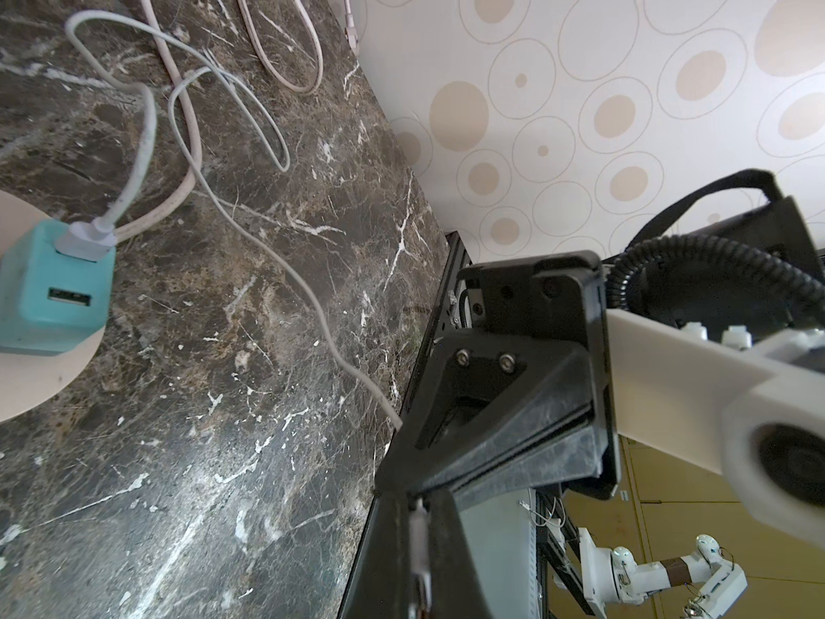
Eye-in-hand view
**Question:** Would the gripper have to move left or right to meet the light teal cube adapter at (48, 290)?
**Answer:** Left!

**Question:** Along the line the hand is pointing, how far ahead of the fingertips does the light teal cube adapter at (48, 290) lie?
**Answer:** Still 5.5 centimeters.

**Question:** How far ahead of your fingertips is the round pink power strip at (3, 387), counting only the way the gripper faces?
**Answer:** 5.3 centimeters or so.

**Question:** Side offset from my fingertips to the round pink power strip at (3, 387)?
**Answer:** That's 17.1 centimeters to the left.

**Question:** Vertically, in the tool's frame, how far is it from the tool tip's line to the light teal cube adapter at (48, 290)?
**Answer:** Approximately 3.6 centimeters up.

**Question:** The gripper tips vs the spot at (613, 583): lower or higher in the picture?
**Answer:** The gripper tips are higher in the picture.

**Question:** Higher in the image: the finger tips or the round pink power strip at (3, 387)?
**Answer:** In the image, the round pink power strip at (3, 387) appears higher than the finger tips.

